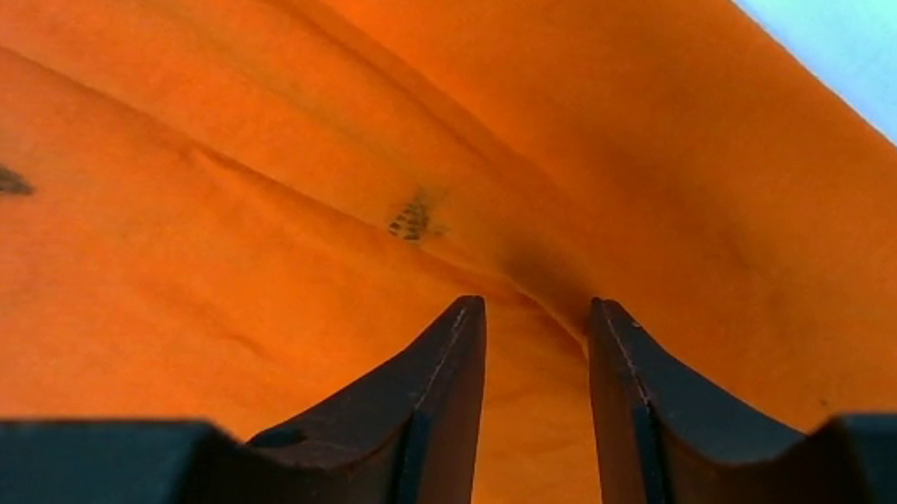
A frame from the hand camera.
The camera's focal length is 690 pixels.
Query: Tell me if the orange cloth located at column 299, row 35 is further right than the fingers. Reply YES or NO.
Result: NO.
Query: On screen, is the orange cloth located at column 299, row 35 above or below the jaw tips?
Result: Above.
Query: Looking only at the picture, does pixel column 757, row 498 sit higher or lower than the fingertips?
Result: Lower.
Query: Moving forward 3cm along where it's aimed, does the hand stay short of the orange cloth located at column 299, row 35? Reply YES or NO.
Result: YES.
